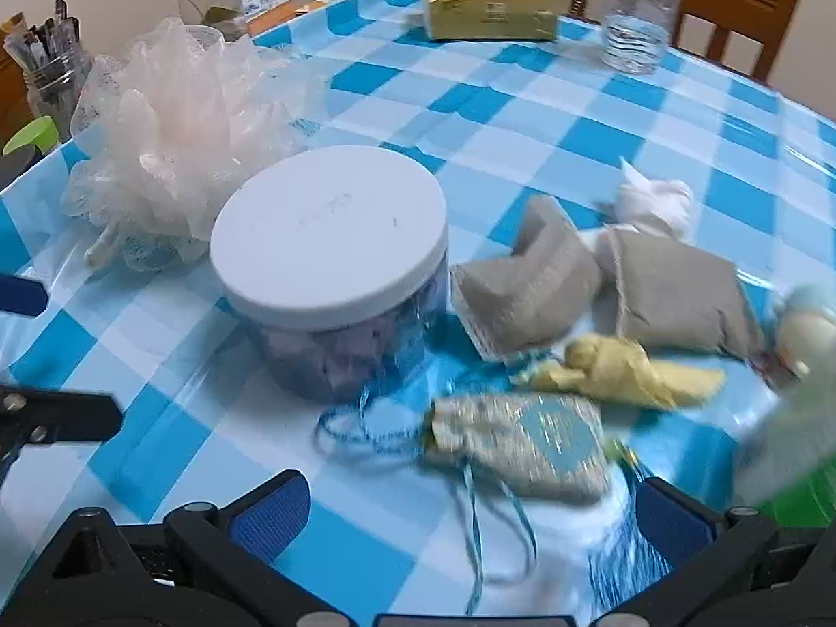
Sweeping your gaze from the left side of the picture, which of the white lid or the gold tissue pack would you notice later?
Options: the gold tissue pack | the white lid
the gold tissue pack

Does the white cloth knot miss out on being the more distant of it and the white lid from the lens?
Options: no | yes
no

If the items were numbered upward starting from the bottom of the picture, which of the white lid or the blue-gold drawstring pouch gets the larger number?
Options: the white lid | the blue-gold drawstring pouch
the white lid

Dragging the yellow cloth at x=629, y=372 to the right in the image: away from the centre or toward the centre?
Options: away from the centre | toward the centre
away from the centre

Which side of the photo is the white cloth knot on, left or right?
Options: left | right
right

A point further along the ray from the white lid past the gold tissue pack lies on which side of the gold tissue pack, right or left?
Options: right | left
right

